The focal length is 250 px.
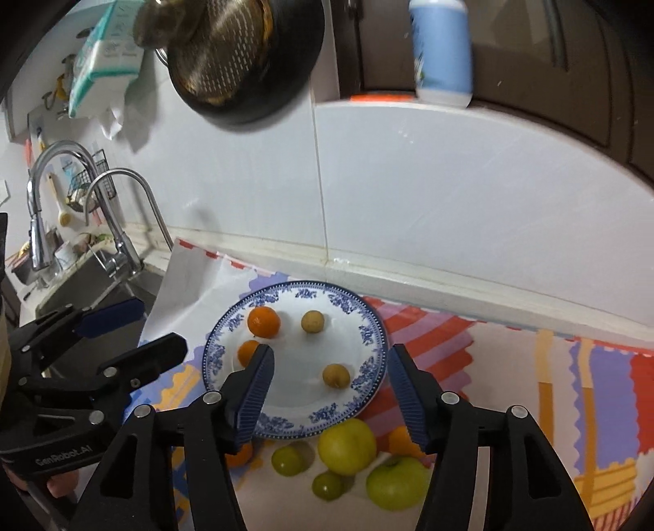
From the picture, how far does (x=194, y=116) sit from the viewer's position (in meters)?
0.266

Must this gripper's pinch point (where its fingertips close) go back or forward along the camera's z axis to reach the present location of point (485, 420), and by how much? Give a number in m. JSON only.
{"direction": "back", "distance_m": 0.066}

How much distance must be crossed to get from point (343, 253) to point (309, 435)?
22.3 centimetres

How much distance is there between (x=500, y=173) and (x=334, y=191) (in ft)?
0.595

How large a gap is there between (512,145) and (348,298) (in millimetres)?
263

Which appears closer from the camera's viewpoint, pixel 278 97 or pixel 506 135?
pixel 506 135

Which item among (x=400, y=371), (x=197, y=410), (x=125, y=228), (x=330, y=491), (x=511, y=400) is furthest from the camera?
(x=125, y=228)

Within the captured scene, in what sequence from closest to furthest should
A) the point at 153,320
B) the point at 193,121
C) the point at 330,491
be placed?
the point at 330,491, the point at 193,121, the point at 153,320

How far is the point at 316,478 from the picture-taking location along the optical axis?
0.524 feet

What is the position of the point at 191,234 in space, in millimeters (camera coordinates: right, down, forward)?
(-278, -93, 440)

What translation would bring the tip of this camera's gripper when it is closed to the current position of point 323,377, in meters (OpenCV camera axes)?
(-0.009, 0.061, 0.112)

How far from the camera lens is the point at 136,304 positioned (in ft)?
0.467

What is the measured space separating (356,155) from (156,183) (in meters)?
0.419

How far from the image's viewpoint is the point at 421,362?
25.8cm

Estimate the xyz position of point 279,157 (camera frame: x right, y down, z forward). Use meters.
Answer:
(-0.062, -0.148, 0.272)

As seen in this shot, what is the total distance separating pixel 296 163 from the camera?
0.883 ft

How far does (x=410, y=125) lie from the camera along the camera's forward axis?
7.65 inches

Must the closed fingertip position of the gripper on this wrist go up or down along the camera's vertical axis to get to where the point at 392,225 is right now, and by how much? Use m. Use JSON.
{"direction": "up", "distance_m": 0.099}

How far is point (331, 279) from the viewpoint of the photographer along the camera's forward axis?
346 millimetres

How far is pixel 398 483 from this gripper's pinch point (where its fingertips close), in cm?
11.8

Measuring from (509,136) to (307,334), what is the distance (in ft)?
1.011

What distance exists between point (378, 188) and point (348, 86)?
5.55 inches

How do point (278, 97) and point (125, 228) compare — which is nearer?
point (278, 97)

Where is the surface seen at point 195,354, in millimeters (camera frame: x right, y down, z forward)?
(-177, 96, 287)

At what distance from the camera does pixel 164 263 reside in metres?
0.470

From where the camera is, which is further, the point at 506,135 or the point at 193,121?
the point at 193,121

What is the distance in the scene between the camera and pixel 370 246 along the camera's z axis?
1.001 ft
